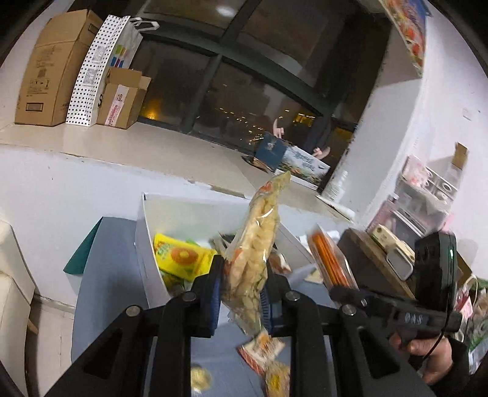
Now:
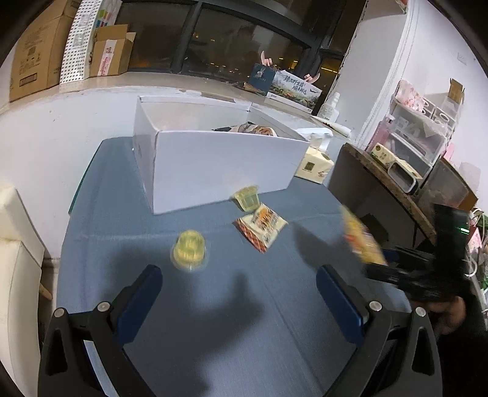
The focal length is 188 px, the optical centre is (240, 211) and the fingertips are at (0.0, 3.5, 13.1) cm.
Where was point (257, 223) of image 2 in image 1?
[257, 351]
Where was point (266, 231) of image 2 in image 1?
[266, 358]
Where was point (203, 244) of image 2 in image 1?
[209, 376]
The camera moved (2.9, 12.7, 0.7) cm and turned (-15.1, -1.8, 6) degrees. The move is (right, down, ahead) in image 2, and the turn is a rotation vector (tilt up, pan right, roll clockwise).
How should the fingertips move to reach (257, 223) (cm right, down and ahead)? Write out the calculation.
Same point in image 1: (257, 351)
Lens distortion: too large to triangulate
Depth by eye ≈ 26.8 cm
Right of the camera = (x − centre x) × depth ÷ focal length = (257 − 240) × 26.8 ÷ 188 = 2.4 cm
Down from the camera = (y − centre y) × depth ÷ focal length = (223 − 211) × 26.8 ÷ 188 = 1.7 cm
Offset = (right, down, depth) − fingertips = (2.4, 1.7, 26.8) − (0.0, 3.5, 13.1) = (2.4, -1.8, 13.7) cm
Between the fingers? no
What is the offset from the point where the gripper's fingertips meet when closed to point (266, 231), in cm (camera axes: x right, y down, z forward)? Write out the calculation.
Same point in image 1: (266, 358)
Lens distortion: too large to triangulate
Depth by eye ≈ 26.7 cm
Right of the camera = (x − centre x) × depth ÷ focal length = (266 − 240) × 26.7 ÷ 188 = 3.7 cm
Down from the camera = (y − centre y) × depth ÷ focal length = (231 − 211) × 26.7 ÷ 188 = 2.8 cm
Offset = (right, down, depth) − fingertips = (3.7, 2.8, 26.7) − (0.0, 3.5, 13.1) = (3.7, -0.7, 13.6) cm
Between the fingers? no
